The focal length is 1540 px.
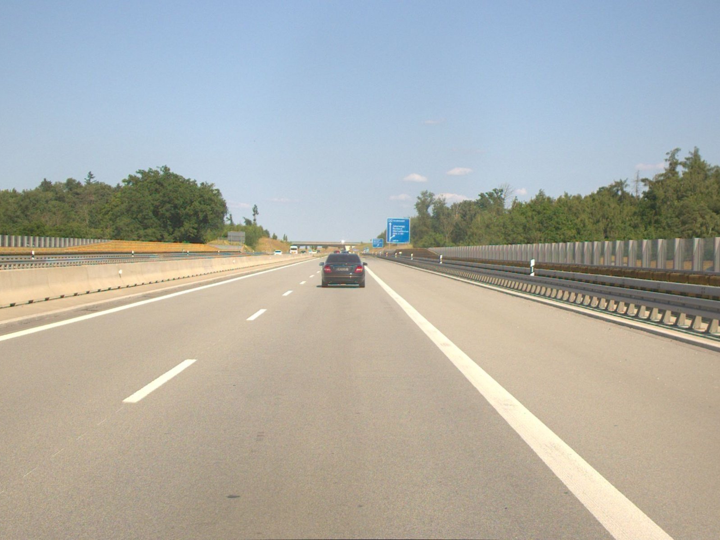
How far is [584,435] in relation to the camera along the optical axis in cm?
1269

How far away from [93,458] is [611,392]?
6.85 meters

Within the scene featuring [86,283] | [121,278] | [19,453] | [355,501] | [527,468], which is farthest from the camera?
[121,278]

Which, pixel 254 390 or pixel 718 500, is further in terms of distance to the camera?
pixel 254 390

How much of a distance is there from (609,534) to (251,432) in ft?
16.6

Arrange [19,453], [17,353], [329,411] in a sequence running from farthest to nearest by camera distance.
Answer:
[17,353] > [329,411] > [19,453]

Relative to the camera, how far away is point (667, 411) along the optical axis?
14657mm

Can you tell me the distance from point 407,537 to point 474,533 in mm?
384

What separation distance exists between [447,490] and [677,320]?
2166cm

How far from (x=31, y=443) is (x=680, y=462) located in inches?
198

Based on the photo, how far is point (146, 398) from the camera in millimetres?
15773

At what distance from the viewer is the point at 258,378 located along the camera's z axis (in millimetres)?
18189

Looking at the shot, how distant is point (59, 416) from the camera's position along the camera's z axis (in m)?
14.1

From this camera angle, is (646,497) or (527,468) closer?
(646,497)

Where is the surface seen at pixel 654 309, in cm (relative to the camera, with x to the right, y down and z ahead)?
(644, 86, 3365)

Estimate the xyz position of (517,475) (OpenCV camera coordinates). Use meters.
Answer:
(1.08, 1.39, 10.51)

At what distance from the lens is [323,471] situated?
10.8 meters

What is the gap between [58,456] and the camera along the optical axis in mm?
11516

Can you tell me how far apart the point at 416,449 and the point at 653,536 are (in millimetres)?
3813

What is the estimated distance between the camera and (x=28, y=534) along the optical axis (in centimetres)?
834

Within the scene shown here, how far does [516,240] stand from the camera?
7804 centimetres

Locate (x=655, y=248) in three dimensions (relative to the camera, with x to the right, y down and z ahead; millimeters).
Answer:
(7676, -567, 40053)

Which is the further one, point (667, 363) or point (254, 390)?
point (667, 363)
